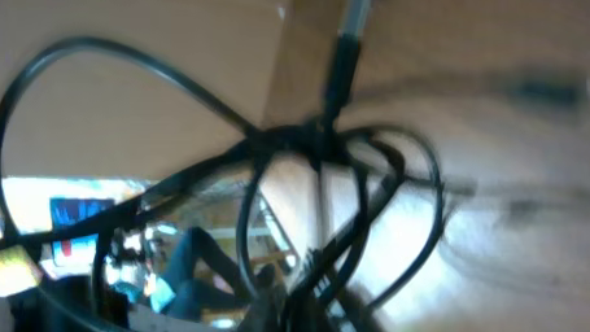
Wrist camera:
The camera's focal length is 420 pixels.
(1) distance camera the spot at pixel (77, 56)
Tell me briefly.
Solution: 75.1 cm, roughly.
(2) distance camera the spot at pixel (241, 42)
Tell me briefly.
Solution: 85.3 cm, roughly.
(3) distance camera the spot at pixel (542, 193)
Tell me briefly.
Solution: 37.4 cm, roughly.
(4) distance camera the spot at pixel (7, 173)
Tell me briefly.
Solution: 80.7 cm, roughly.
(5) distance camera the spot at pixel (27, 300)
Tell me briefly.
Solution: 33.3 cm, roughly.
